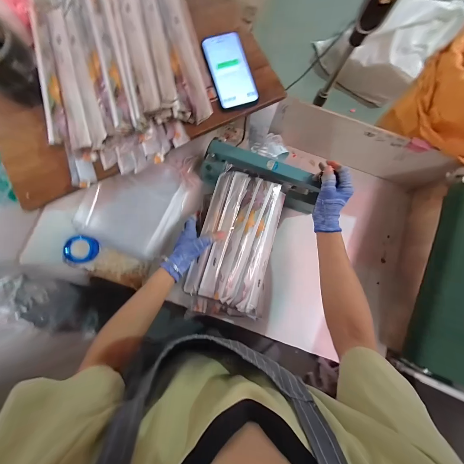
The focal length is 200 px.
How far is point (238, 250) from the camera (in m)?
0.415
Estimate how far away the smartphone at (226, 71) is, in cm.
41.0
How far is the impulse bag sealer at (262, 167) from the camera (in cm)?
49.2
